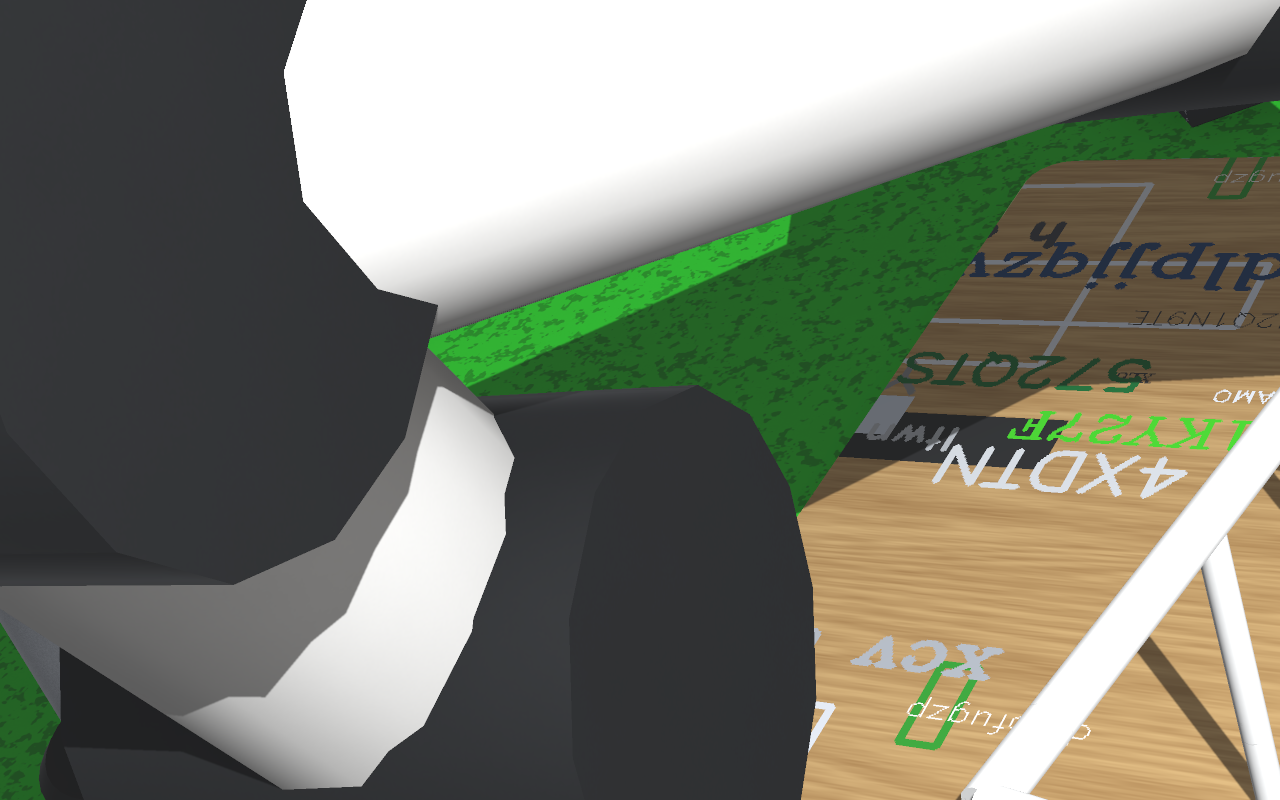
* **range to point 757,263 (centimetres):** 85.6
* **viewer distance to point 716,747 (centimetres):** 41.0
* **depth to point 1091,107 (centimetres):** 40.9
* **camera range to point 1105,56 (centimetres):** 39.0
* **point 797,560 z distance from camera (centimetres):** 44.7
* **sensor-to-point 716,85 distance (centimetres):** 33.9
